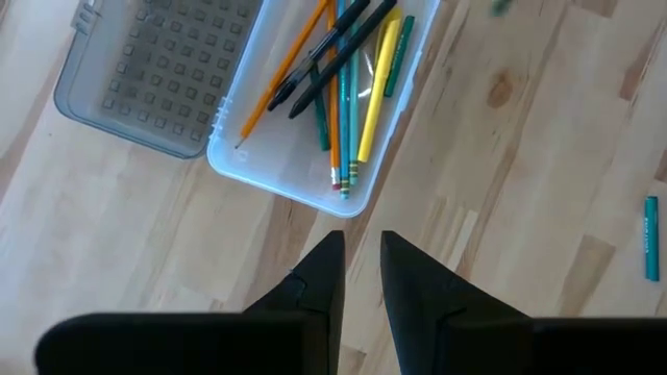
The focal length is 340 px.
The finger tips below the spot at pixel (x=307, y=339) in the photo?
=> no
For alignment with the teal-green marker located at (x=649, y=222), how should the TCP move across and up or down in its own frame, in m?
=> right by 0.269 and down by 0.073
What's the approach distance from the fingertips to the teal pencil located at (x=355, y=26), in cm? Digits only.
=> 23.4
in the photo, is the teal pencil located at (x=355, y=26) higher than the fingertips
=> yes
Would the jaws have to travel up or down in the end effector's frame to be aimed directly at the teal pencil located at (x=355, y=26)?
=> up
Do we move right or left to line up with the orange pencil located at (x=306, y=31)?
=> left
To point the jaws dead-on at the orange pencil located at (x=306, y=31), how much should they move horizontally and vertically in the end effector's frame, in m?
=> left by 0.037 and up by 0.086
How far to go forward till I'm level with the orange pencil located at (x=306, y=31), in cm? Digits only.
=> 22.8
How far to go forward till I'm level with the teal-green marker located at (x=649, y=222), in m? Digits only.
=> 0.175
